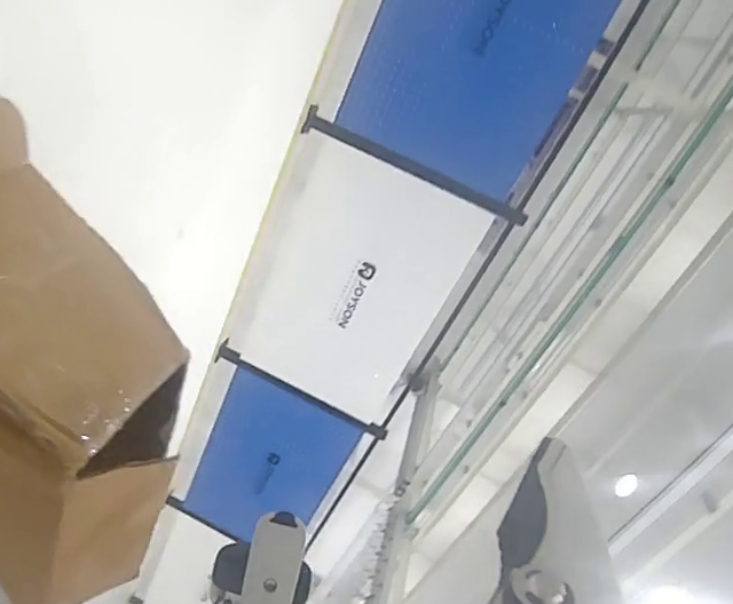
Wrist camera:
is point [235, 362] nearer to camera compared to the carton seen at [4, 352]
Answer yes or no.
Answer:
No
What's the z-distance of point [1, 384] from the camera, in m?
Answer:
0.114 metres
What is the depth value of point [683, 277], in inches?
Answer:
194.8 inches
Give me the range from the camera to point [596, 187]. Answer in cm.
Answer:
479.4 centimetres
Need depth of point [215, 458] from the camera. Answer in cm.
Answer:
378.5 centimetres
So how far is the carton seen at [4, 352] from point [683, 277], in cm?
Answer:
547.8 centimetres
